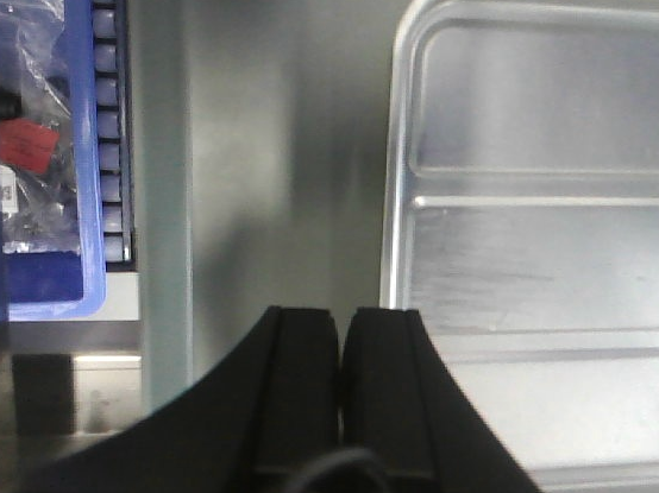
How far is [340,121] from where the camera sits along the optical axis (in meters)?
0.153

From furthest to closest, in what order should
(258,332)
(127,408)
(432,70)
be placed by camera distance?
1. (127,408)
2. (432,70)
3. (258,332)

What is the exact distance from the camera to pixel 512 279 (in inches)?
6.42

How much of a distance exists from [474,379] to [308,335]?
83 mm

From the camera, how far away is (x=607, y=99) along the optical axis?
152 mm

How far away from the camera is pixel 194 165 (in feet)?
0.497

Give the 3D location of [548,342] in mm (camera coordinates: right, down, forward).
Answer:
(63, 27, 169)

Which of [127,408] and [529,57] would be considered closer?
[529,57]

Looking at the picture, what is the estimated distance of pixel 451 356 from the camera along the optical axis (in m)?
0.167

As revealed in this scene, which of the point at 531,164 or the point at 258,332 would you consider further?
the point at 531,164

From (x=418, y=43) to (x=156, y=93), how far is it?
0.218 ft

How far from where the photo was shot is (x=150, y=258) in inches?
6.14

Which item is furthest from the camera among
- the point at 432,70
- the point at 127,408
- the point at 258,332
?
the point at 127,408

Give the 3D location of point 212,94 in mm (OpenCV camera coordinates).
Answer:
(-30, -39, 148)

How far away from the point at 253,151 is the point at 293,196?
0.62 inches

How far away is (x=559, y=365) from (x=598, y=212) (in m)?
0.046

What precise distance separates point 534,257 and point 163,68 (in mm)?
110

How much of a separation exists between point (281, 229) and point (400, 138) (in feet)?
0.130

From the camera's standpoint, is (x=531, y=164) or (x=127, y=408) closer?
(x=531, y=164)

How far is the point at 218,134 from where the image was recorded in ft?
0.494

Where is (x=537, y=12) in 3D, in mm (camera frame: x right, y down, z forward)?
(52, -58, 145)

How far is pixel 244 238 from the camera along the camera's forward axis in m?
0.157

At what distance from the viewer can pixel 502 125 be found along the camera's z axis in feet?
0.497
